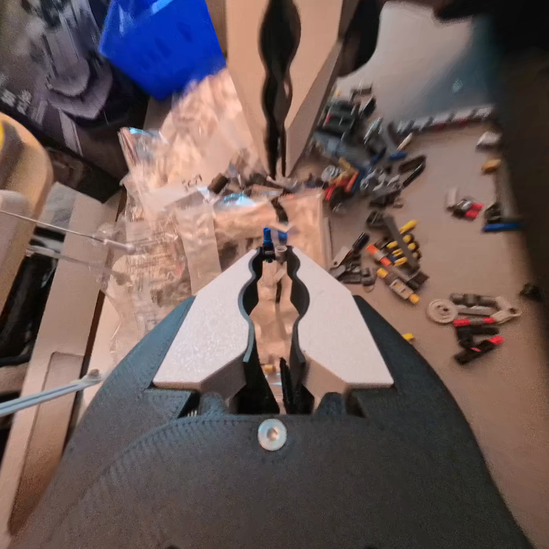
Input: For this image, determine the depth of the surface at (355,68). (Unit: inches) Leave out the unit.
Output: 5.6
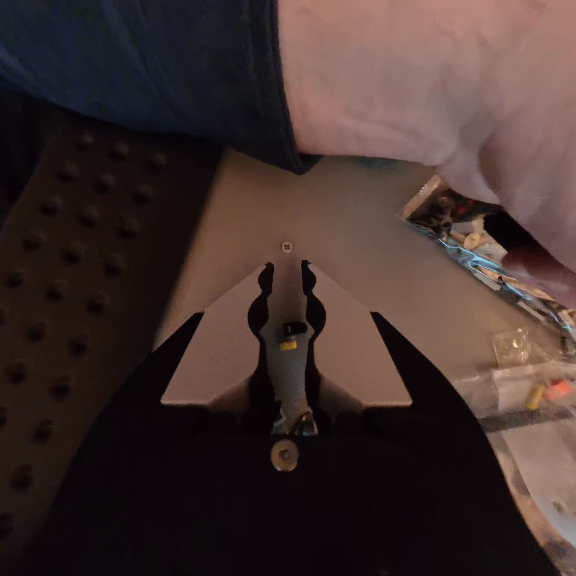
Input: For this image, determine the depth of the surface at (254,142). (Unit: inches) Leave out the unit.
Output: 4.1
